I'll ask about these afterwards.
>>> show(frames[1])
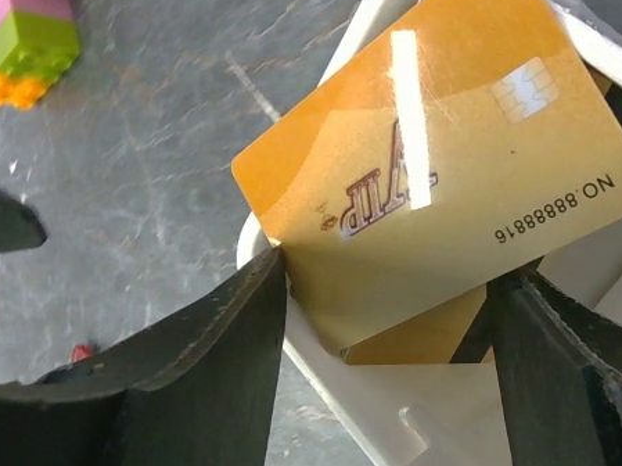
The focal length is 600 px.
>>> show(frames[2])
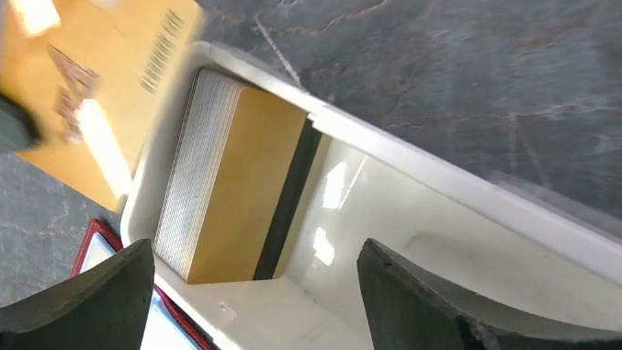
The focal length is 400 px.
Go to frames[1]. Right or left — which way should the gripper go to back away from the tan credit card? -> left
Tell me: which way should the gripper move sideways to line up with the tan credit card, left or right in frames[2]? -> left
